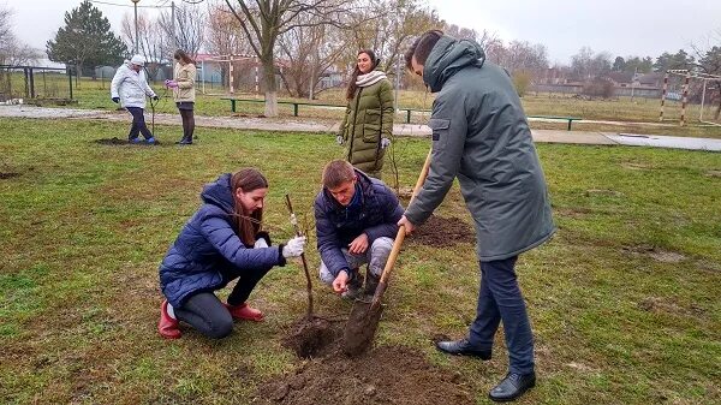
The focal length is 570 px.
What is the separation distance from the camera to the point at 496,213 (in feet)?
8.14

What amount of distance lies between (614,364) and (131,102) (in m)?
8.73

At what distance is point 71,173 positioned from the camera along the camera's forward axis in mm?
7160

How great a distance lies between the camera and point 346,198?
10.5 ft

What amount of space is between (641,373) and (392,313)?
1.41 metres

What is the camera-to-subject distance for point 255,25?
16.5 m

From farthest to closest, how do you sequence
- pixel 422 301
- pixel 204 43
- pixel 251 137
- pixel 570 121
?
pixel 204 43 → pixel 570 121 → pixel 251 137 → pixel 422 301

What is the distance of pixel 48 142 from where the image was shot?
952 cm

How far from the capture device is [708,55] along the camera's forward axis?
3419 centimetres

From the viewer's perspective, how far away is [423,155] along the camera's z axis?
34.4ft

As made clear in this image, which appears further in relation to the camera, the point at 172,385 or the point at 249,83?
the point at 249,83

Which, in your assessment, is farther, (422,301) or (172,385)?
(422,301)

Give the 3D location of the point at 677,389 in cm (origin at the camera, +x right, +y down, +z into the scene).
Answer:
(158, 94, 284)

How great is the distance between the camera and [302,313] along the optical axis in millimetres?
3482

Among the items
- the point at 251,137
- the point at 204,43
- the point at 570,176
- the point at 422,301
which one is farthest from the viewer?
the point at 204,43

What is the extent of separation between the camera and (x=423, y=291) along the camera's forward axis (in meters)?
3.94

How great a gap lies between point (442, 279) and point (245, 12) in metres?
14.1

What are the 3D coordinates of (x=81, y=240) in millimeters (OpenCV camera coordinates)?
(-2277, 313, 4641)

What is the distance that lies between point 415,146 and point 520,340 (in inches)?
373

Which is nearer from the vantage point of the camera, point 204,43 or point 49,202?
point 49,202

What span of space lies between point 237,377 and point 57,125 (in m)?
11.0

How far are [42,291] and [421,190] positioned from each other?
257 centimetres

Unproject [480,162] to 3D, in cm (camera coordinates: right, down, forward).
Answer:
(52, -17, 249)
